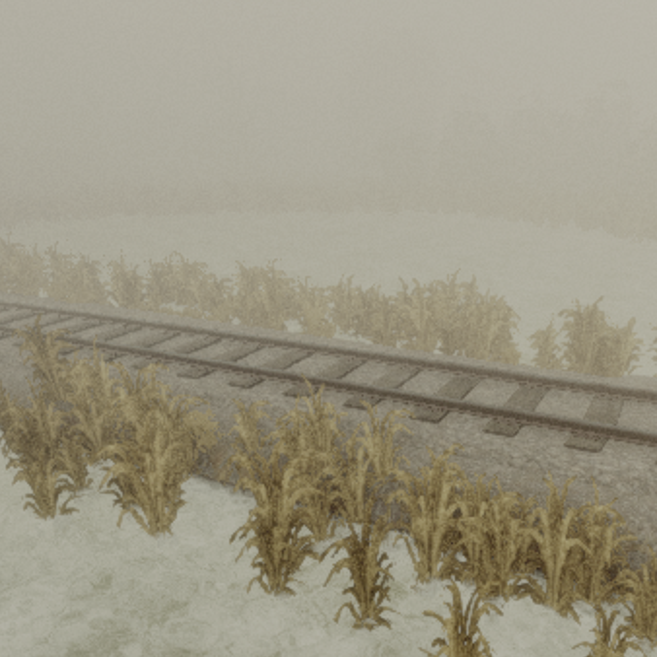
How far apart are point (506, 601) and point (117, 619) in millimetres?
4560

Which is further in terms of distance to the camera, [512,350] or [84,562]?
[512,350]

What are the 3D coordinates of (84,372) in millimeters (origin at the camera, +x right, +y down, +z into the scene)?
(-3795, 758, 10628)

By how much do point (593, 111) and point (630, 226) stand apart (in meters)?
20.7

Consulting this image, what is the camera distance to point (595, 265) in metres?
24.9

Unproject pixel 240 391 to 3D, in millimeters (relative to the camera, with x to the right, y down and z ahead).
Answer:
(-1485, 1155, 11288)

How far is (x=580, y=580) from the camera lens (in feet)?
18.6

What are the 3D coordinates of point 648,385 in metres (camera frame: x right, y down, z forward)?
(5.74, 1.01, 10.38)

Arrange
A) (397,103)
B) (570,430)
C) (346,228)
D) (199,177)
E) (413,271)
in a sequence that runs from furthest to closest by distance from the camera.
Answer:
1. (199,177)
2. (397,103)
3. (346,228)
4. (413,271)
5. (570,430)

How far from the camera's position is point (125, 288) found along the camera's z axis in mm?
19773

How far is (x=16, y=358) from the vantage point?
564 inches

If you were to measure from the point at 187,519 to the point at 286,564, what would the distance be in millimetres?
2991

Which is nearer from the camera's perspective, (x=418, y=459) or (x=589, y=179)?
(x=418, y=459)

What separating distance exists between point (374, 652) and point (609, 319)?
14.1 metres

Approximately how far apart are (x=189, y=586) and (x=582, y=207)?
28.5 meters

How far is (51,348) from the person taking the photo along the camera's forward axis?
11832mm

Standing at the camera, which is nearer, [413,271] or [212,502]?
[212,502]

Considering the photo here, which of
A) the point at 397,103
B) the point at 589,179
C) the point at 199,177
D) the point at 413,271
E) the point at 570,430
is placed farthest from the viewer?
the point at 199,177

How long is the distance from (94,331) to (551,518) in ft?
41.0

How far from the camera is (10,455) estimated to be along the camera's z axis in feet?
38.8
